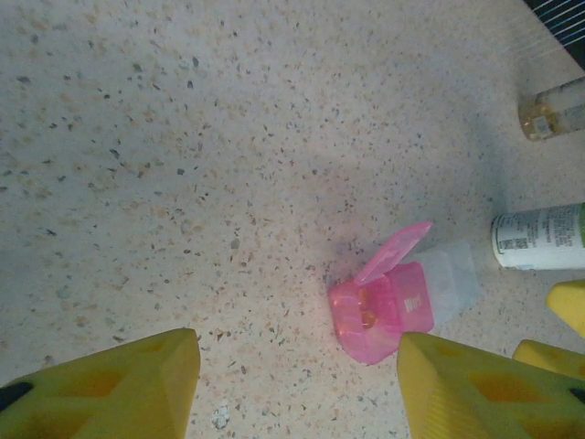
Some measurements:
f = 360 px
> Between the brownish vial located at [551, 110] and the organiser located at [393, 306], what's the distance? Answer in a sentence.
The 3D distance between the brownish vial located at [551, 110] and the organiser located at [393, 306] comes to 0.318 m.
> which one is more distant the white bottle located at [539, 238] or the brownish vial located at [551, 110]
Answer in a sentence.
Comparing how far the white bottle located at [539, 238] and the brownish vial located at [551, 110] are from the camera, the farther is the brownish vial.
> Which sits closer to the camera, point [138, 288] or the organiser located at [393, 306], in this frame? Answer in a sentence.
In this photo, of point [138, 288] and the organiser located at [393, 306], the one closer to the camera is point [138, 288].
> Looking at this photo, is point [175, 247] or point [545, 194] farther from where the picture was taken? Answer in a sentence.
Checking point [175, 247] against point [545, 194], the farther from the camera turns out to be point [545, 194].
> How far is the white bottle located at [539, 238] away from point [522, 244]? Answer in a sentence.
The estimated distance from point [522, 244] to the white bottle located at [539, 238] is 0.014 m.
> how much further is point [384, 46] than point [155, 230] from the cam
Answer in a sentence.
The depth of point [384, 46] exceeds that of point [155, 230] by 0.110 m.
